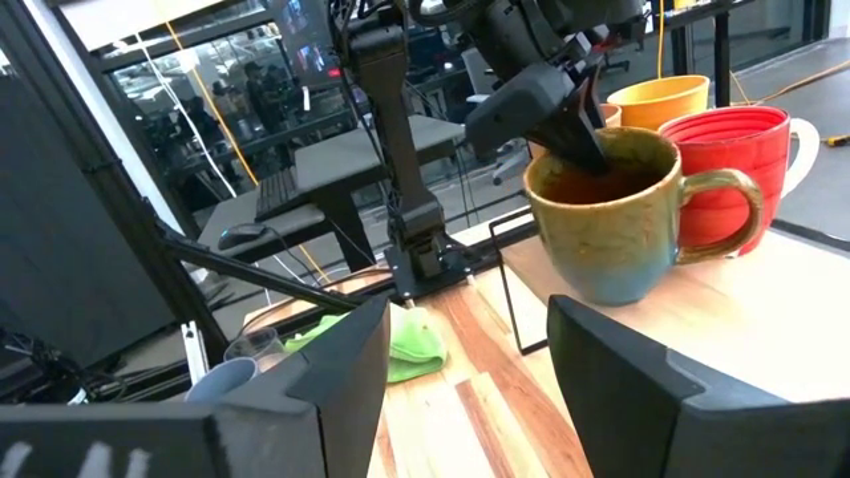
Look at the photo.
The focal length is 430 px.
Q1. How far is the red mug beyond where the jaws currently end, along the gripper axis? (Unit: cm) Leave out the unit.
A1. 21.5

Q2. How far to the side of the end effector does the handle seen at [724, 178] lie? (Unit: cm) Leave out the unit. Count right as positive.
A2. 17.3

Q3. Compute the distance along the gripper's forward axis from the finger tips to the handle seen at [724, 178]. (Unit: cm) Leave out the unit.
A3. 17.1

Q4. Work out how far left or right the red mug is from the claw. (Unit: cm) Leave out the unit. Count right as positive.
A4. 21.9

